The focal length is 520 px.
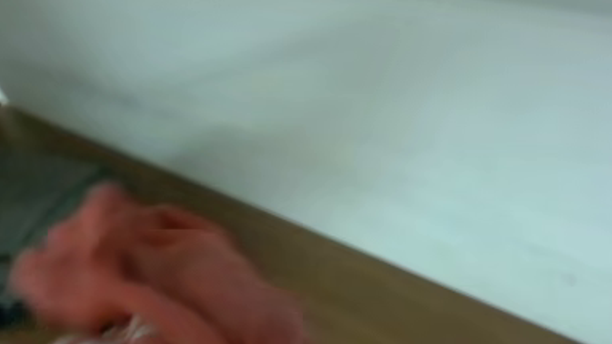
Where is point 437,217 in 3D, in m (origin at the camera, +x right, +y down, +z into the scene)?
(0.133, 0.048, 0.549)

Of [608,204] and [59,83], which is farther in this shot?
[59,83]

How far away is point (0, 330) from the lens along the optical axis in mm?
617

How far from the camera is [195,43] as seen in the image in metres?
0.554

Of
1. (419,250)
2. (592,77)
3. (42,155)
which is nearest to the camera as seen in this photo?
(592,77)

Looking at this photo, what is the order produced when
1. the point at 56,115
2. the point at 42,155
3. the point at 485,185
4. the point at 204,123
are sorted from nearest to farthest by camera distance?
the point at 485,185 → the point at 204,123 → the point at 42,155 → the point at 56,115

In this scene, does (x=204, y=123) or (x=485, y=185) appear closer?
(x=485, y=185)

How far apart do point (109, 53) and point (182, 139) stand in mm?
146

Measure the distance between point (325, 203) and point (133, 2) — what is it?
1.037ft

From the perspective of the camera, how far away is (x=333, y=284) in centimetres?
63.7

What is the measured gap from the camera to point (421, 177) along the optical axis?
52.0cm

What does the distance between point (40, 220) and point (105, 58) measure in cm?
23.4

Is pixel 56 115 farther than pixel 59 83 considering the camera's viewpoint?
Yes

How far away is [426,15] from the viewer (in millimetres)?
398

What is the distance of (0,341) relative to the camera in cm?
60.7

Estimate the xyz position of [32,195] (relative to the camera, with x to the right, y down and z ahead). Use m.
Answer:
(-0.382, 0.031, 0.683)

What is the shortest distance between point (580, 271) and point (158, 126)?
0.530 meters

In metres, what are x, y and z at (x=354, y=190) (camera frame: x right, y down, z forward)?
(0.053, 0.021, 0.590)

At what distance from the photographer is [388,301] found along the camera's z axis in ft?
2.023

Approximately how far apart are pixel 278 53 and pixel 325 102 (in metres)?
0.066

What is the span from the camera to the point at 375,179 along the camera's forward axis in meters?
0.557

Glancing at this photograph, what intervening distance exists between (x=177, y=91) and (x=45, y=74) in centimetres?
30.0

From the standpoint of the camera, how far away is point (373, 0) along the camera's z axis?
0.412 m
